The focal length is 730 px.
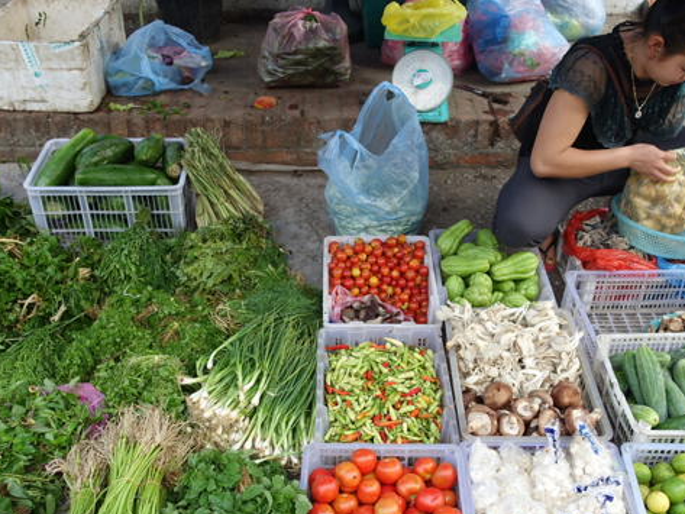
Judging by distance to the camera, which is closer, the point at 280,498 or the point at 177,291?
the point at 280,498

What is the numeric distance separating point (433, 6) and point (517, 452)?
2723 millimetres

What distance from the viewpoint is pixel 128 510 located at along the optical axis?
2.23m

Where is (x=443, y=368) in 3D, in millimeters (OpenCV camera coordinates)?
(397, 437, 2815)

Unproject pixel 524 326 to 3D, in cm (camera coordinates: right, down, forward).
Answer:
(75, 29, 296)

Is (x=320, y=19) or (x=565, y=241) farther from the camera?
(x=320, y=19)

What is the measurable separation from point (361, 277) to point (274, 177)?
1.58 metres

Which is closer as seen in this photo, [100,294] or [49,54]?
[100,294]

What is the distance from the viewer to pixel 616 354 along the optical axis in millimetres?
2939

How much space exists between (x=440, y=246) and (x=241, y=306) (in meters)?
0.98

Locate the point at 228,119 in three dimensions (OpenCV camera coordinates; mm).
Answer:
(-695, -834, 4492)

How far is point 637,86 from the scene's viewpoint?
3.06 meters

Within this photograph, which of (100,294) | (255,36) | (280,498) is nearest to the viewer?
(280,498)

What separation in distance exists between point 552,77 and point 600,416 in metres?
1.45

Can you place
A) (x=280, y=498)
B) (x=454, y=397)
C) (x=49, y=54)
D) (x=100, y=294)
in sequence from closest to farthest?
(x=280, y=498) < (x=454, y=397) < (x=100, y=294) < (x=49, y=54)

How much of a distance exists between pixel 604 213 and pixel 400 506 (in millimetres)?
1993

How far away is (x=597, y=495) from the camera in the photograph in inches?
89.5

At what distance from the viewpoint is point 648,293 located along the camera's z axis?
10.8 feet

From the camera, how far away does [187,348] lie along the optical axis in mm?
2942

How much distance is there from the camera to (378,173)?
3.51 m

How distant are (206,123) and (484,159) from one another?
174 centimetres

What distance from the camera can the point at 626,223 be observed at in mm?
3309

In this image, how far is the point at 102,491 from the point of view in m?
2.35
